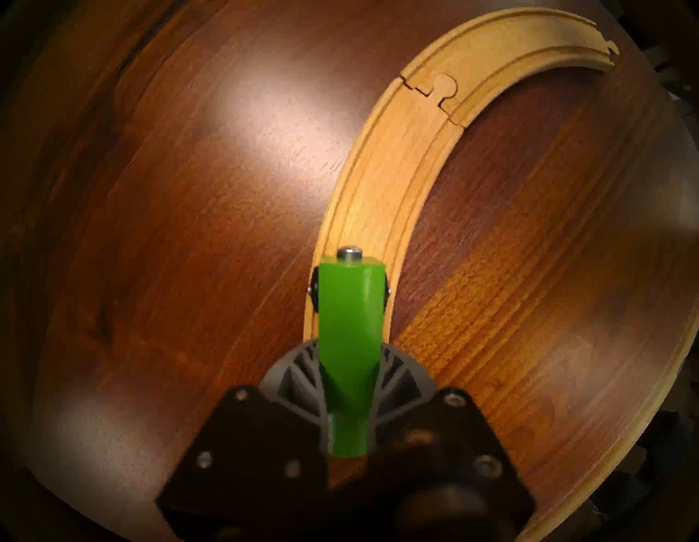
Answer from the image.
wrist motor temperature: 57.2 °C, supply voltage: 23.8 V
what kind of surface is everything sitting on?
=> it's all on a dark, shiny wooden tabletop.
Between the spot at (143, 115) and the green train located at (349, 321), what's closest to the camera?
=> green train located at (349, 321)
The green train located at (349, 321) to the spot at (186, 276), how far? (Unit: centimeters) Just the number.
=> 9.0
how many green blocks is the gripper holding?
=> the gripper is holding one green block.
What depth does the camera see the spot at (470, 23) at? (Unit: centimeters) Just the number.
=> 10.8
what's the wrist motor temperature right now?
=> the wrist motor is at 57.2 °C.
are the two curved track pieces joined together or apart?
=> they're joined together.
